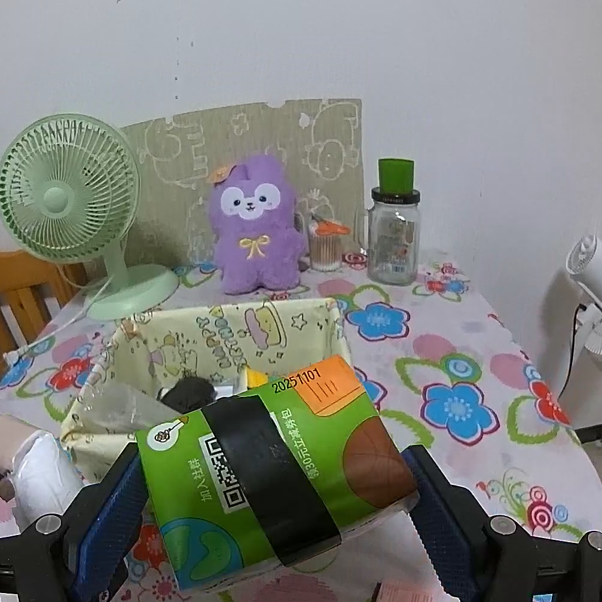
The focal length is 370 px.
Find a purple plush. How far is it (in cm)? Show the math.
Position in the image: (260, 248)
Edge pixels: (212, 229), (293, 220)
Size in the image = sqrt((293 - 212)**2 + (229 - 220)**2) = 81 px
Real size ~ 12.4 cm
Depth = focal length * real size / size in the image = 370 * 12.4 / 81 = 56.6 cm
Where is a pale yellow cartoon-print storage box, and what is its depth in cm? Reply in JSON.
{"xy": [270, 337], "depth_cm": 33.1}
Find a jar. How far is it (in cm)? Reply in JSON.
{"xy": [393, 218], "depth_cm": 47.7}
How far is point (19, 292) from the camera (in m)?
0.68
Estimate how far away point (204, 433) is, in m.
0.10
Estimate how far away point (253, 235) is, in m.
0.52
